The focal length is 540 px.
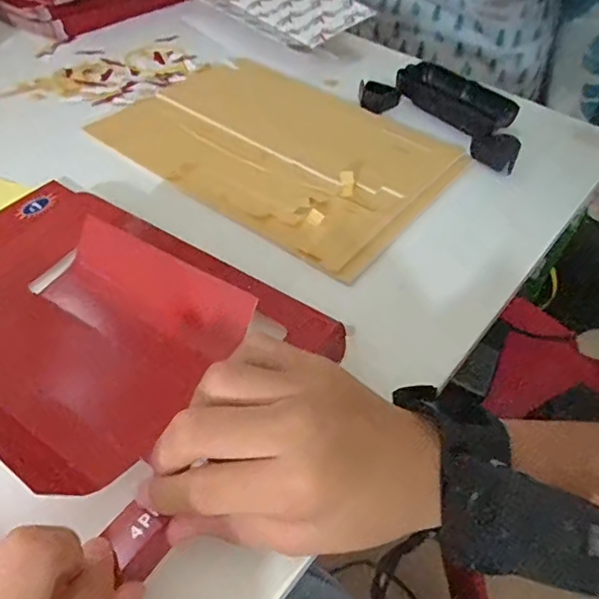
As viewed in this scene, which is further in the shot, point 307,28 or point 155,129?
point 307,28

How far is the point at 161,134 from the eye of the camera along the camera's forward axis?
17.23 inches

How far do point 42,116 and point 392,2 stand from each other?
1.081 meters

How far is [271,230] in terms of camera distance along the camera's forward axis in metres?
0.360

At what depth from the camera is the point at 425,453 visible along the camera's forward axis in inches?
8.74

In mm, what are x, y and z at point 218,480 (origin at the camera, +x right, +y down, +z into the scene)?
(-29, 64, 189)

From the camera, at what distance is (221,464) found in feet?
0.626

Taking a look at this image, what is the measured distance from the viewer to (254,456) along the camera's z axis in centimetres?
19.1

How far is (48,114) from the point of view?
1.443 ft

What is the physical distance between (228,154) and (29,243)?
162mm

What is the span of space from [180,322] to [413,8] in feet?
4.028

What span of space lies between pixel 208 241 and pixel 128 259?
7.3cm

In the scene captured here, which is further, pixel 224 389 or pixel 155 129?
pixel 155 129

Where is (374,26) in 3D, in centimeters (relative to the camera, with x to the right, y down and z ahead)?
(18.5, -67.0, 131.9)

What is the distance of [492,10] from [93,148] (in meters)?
1.064

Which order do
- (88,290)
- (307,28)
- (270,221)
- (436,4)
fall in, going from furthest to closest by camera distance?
(436,4) → (307,28) → (270,221) → (88,290)

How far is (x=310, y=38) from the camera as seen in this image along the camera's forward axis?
52.5cm

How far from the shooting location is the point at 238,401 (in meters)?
0.199

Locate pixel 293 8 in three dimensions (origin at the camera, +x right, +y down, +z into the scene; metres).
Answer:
(-0.006, -0.306, 0.563)

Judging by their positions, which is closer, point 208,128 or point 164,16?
point 208,128

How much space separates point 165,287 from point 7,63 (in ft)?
1.169

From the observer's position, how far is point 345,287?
338 mm

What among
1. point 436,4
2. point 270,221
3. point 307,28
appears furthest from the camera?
point 436,4
